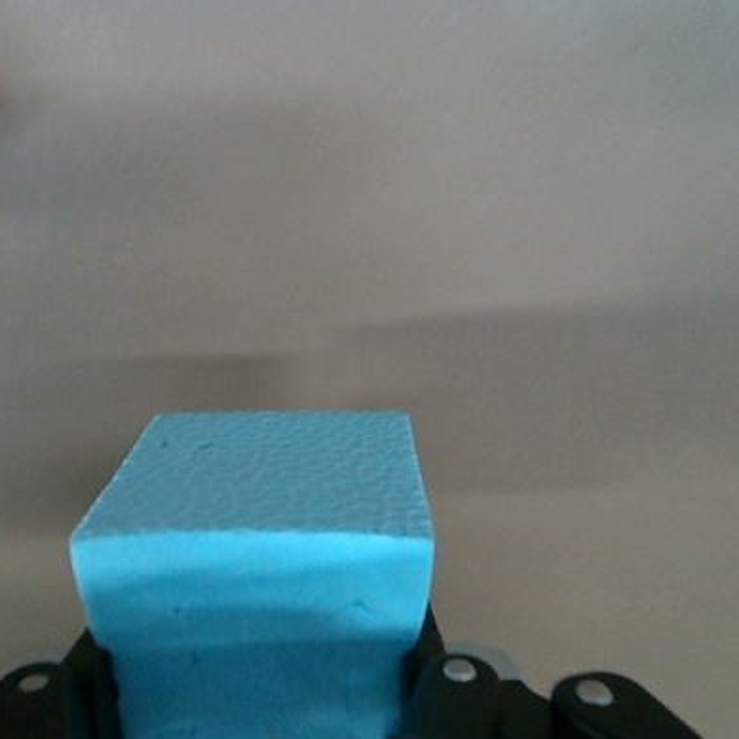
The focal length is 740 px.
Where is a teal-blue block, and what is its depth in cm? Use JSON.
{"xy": [253, 549], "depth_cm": 11.2}
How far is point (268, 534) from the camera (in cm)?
11.1
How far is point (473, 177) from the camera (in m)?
0.217
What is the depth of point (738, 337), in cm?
23.2
